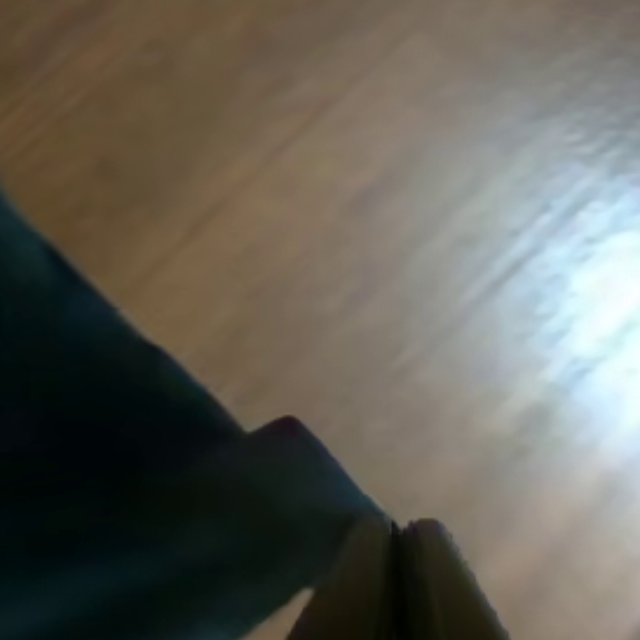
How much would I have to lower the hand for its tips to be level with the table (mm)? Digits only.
135
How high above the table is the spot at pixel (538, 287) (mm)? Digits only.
0
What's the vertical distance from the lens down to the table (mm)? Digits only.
219
